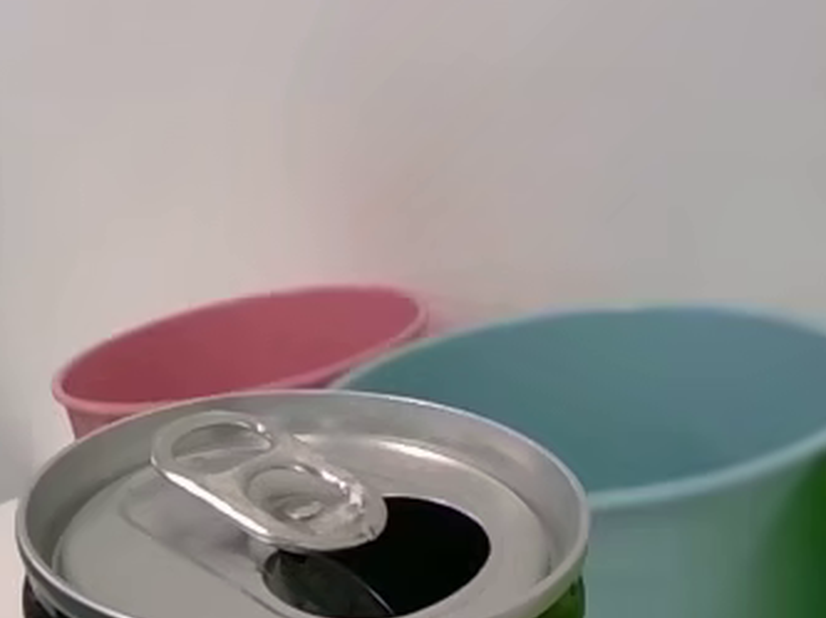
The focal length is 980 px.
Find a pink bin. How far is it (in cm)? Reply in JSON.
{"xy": [316, 336], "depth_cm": 49.1}
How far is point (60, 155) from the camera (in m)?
0.677
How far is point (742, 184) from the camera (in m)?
0.335
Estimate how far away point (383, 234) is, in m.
0.474
